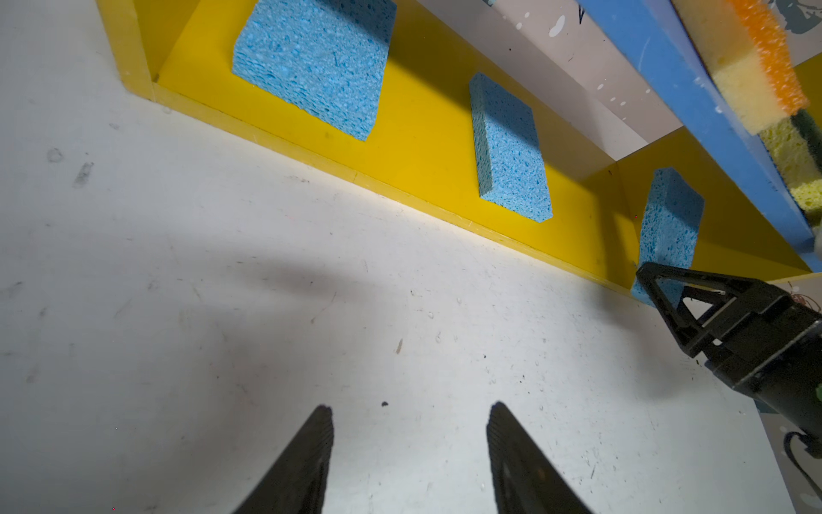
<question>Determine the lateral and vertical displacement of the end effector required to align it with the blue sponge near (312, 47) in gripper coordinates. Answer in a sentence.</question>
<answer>The gripper should go 55mm to the left and 111mm up.</answer>
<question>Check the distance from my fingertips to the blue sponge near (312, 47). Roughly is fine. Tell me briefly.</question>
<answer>182mm in a straight line.</answer>
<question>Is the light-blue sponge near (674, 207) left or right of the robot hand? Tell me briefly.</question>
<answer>Right, that's it.</answer>
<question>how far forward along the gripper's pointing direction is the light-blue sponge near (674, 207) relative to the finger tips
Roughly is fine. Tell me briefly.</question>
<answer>About 198mm.</answer>
